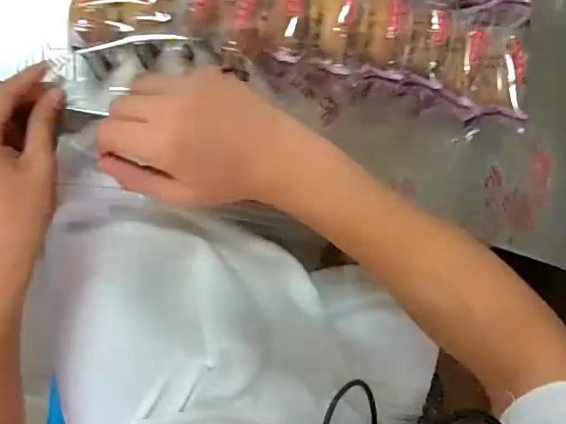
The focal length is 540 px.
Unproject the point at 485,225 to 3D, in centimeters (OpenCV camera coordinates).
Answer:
(18.3, 1.4, 46.3)

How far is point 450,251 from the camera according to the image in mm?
347

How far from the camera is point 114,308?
1.525ft

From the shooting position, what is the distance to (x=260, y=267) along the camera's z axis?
51.2 cm

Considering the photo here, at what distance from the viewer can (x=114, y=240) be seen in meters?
0.467

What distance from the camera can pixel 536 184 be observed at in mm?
473

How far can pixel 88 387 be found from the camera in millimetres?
464

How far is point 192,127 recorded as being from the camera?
1.015ft

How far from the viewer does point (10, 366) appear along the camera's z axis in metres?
0.331

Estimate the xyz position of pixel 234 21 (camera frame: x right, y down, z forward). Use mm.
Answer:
(-32, -124, 335)

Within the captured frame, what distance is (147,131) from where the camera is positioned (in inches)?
12.43

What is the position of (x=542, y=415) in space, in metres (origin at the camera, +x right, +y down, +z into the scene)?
(0.157, 0.126, 0.283)
